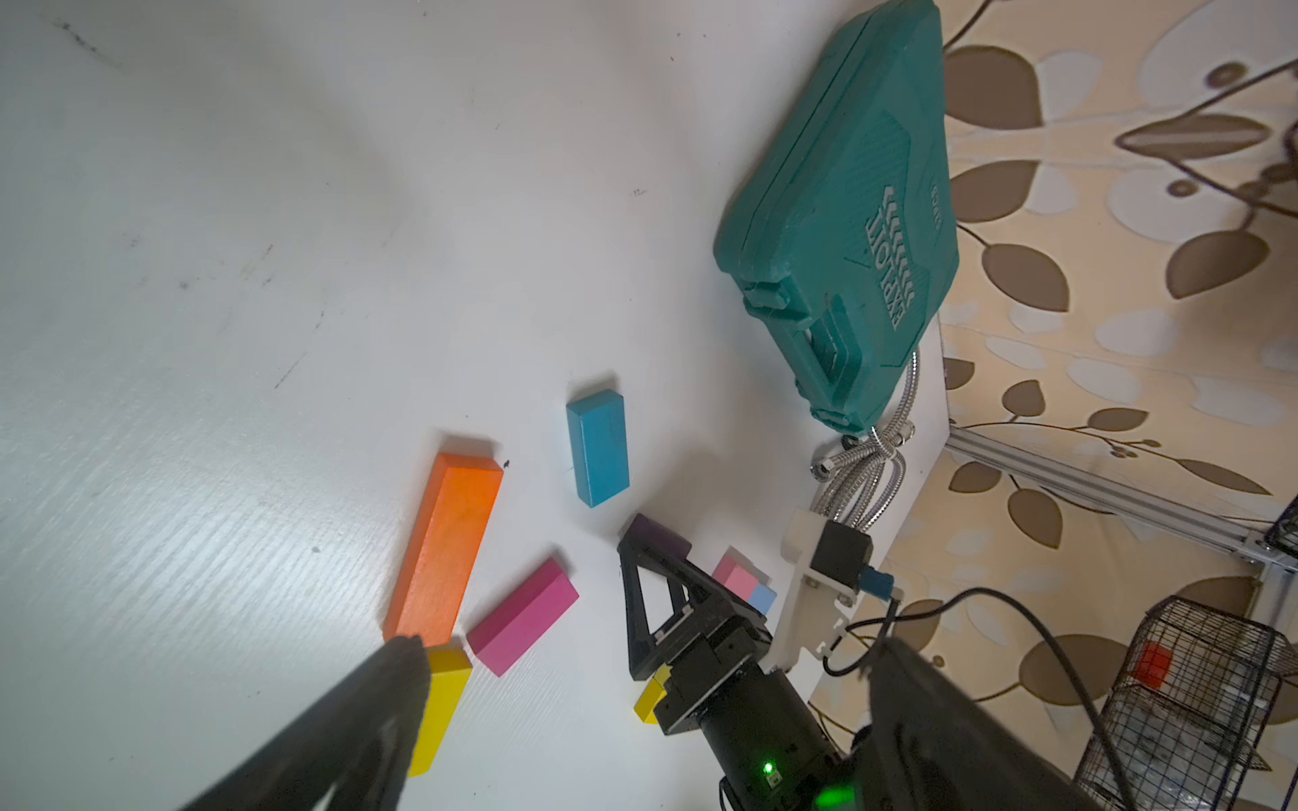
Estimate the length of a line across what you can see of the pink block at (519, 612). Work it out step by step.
Actual size: about 3.1 cm
Endpoints: (505, 598), (542, 635)
Apparent size = sqrt((542 - 505)^2 + (635 - 598)^2) = 52 px
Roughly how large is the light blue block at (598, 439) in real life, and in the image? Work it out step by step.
Actual size: about 6.2 cm
Endpoints: (593, 395), (606, 499)
Apparent size = sqrt((606 - 593)^2 + (499 - 395)^2) = 105 px
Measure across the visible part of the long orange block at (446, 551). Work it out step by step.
Actual size: about 3.1 cm
Endpoints: (410, 540), (474, 560)
Apparent size = sqrt((474 - 410)^2 + (560 - 540)^2) = 67 px
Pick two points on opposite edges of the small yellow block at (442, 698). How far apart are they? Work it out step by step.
Actual size: about 5.9 cm
Endpoints: (434, 757), (450, 650)
Apparent size = sqrt((450 - 434)^2 + (757 - 650)^2) = 108 px
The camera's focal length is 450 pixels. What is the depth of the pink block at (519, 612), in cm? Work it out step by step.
Depth = focal length * actual size / apparent size = 450 * 3.1 / 52 = 26.8 cm
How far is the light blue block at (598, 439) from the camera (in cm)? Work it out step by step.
Depth = focal length * actual size / apparent size = 450 * 6.2 / 105 = 26.6 cm
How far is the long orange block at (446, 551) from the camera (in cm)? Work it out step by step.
Depth = focal length * actual size / apparent size = 450 * 3.1 / 67 = 20.8 cm
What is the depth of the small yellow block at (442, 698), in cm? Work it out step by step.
Depth = focal length * actual size / apparent size = 450 * 5.9 / 108 = 24.6 cm
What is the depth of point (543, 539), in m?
0.267
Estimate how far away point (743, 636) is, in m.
0.258
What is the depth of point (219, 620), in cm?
17.2
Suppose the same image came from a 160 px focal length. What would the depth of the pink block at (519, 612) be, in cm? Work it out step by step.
Depth = focal length * actual size / apparent size = 160 * 3.1 / 52 = 9.5 cm
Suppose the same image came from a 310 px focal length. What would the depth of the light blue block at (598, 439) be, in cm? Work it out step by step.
Depth = focal length * actual size / apparent size = 310 * 6.2 / 105 = 18.3 cm
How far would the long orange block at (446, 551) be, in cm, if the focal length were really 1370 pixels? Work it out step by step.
Depth = focal length * actual size / apparent size = 1370 * 3.1 / 67 = 63.4 cm
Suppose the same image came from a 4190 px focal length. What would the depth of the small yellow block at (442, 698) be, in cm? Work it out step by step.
Depth = focal length * actual size / apparent size = 4190 * 5.9 / 108 = 228.9 cm
